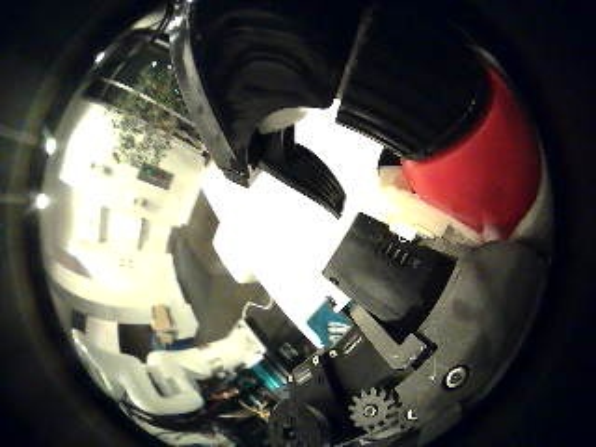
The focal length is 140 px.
Estimate the distance from the camera to the spot at pixel 177,211.
Answer: 7.5ft
How far does the camera sit from the spot at pixel 215,287?
Answer: 5.1ft
What distance is there between the spot at pixel 270,272 and the spot at pixel 194,215?
Answer: 8.9ft
Judging from the image, how far is the spot at pixel 194,190 from the spot at pixel 215,287?
Answer: 6.5ft
So how far is the spot at pixel 209,248 from the spot at pixel 198,325?
Answer: 4.3ft
What's the z-distance of the spot at pixel 194,190 from the camera?
Answer: 8.0ft
I need to know: is the spot at pixel 270,272 over 0.7ft from the camera?
Answer: Yes
